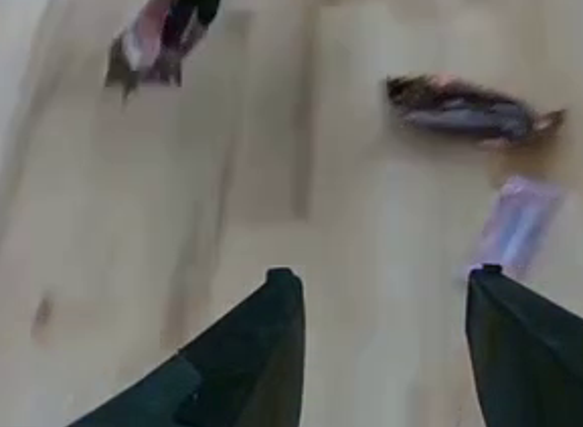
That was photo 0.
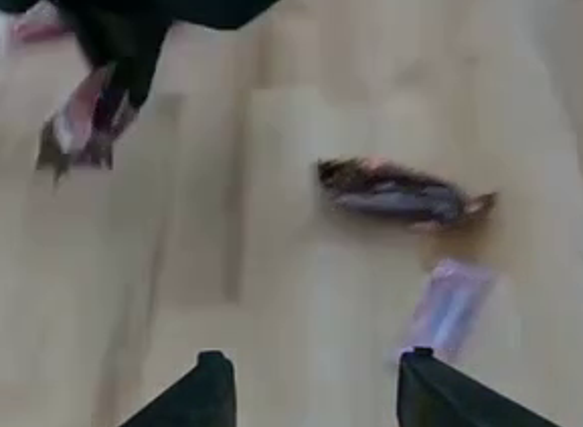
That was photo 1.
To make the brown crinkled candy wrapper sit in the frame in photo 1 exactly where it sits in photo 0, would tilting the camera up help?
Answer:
no
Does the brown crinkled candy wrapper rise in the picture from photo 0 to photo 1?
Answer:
no
